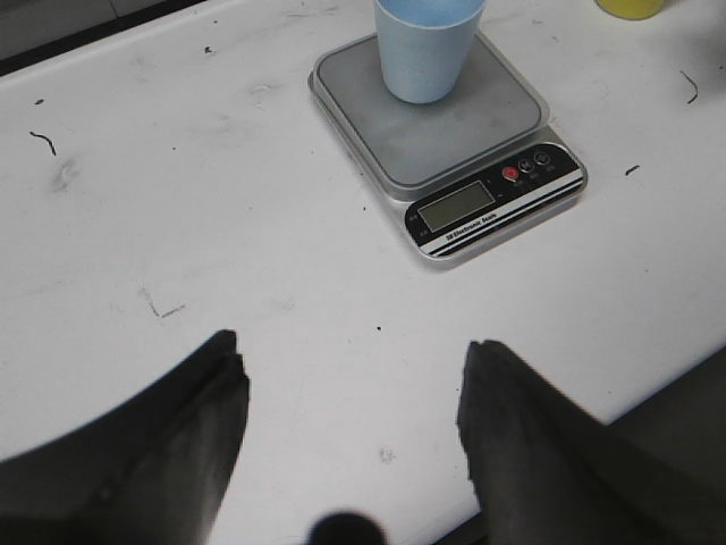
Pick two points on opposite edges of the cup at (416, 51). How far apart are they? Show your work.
Actual size ≈ 6.1 cm
Endpoints: (379, 51), (467, 51)
Size in the image = 467 − 379 = 88 px
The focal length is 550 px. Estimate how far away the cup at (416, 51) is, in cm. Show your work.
Distance = focal length × actual size ÷ size in the image = 550 × 6.1 ÷ 88 = 38.1 cm
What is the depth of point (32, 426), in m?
0.352
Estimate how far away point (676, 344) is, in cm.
37.7
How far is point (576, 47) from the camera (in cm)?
50.3
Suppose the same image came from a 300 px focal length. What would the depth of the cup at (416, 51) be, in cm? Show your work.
Distance = focal length × actual size ÷ size in the image = 300 × 6.1 ÷ 88 = 20.8 cm
